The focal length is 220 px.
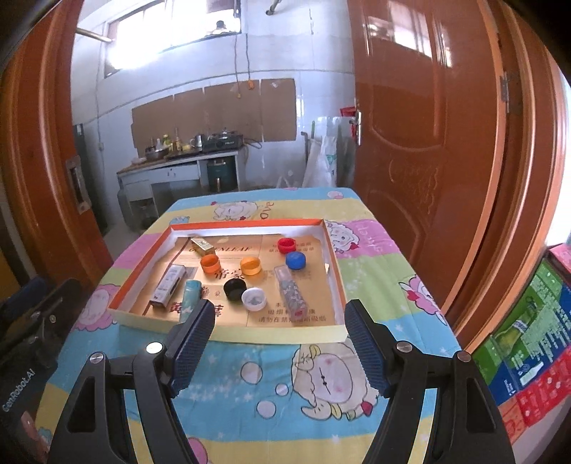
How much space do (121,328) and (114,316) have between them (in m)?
0.019

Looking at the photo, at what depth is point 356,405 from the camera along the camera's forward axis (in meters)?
0.153

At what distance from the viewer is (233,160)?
5.553ft

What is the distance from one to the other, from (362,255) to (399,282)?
8.1cm

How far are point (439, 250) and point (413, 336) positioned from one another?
0.439m

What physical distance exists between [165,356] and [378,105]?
98.2 centimetres

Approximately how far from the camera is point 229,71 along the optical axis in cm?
159.8

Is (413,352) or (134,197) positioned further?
(134,197)

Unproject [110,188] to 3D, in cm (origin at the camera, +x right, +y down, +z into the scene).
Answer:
(-216.3, -70.2, 210.5)

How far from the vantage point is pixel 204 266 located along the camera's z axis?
32.1 cm

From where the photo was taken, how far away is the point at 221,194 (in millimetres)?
634

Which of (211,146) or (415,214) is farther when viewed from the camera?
(211,146)

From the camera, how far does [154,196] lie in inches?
68.68

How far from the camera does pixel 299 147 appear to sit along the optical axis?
201.5 cm

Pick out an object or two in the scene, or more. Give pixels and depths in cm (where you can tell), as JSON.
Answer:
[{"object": "white patterned box", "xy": [167, 286], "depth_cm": 27.8}, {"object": "clear tube", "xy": [291, 291]}, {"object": "gold box", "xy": [202, 246], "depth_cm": 34.9}, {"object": "shallow orange-rimmed cardboard tray", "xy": [140, 275], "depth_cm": 29.4}, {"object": "teal box", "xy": [190, 294], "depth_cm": 26.5}, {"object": "colourful cartoon cloth", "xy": [321, 375], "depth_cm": 18.5}]

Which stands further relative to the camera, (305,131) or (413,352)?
(305,131)

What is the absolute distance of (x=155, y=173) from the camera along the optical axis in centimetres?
161.1

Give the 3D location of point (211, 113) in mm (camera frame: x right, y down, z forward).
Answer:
(-693, -1291, 1821)
